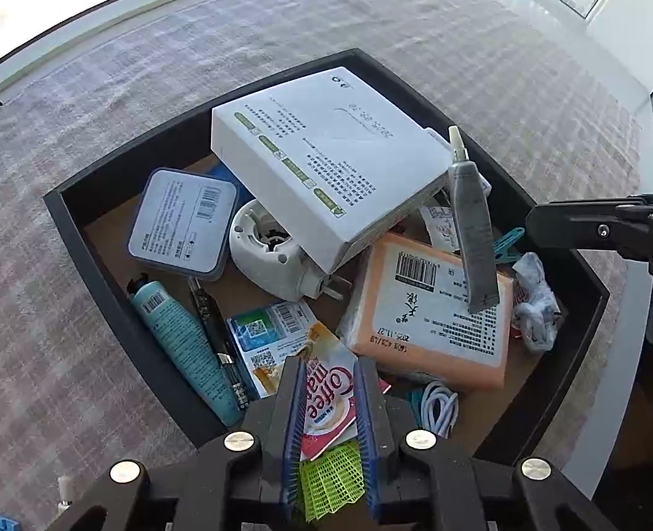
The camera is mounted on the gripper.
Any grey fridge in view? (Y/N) N
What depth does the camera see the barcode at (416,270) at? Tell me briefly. Roughly 234 mm from the viewpoint.
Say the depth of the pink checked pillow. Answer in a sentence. No pink checked pillow in view, so I can't say.
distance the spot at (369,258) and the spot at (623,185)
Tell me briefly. Roughly 510 mm in a straight line.
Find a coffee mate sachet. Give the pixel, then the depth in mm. (328,399), 200 mm
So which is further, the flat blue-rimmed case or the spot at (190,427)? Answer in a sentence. The flat blue-rimmed case is the more distant one.
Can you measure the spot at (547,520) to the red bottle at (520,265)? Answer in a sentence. I can't answer that: there isn't a red bottle in the photo.
